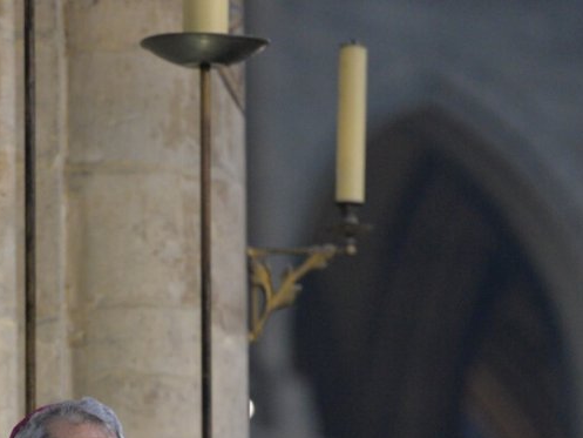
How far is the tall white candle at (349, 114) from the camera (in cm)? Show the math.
Endpoints: (352, 43), (350, 204)
True span ≈ 39.0 cm
Span in pixels = √((352 - 350)² + (204 - 43)²) = 161 px
Focal length ≈ 5470 px
Depth = focal length · true span / span in pixels = 5470 · 39.0 / 161 = 1325.0 cm
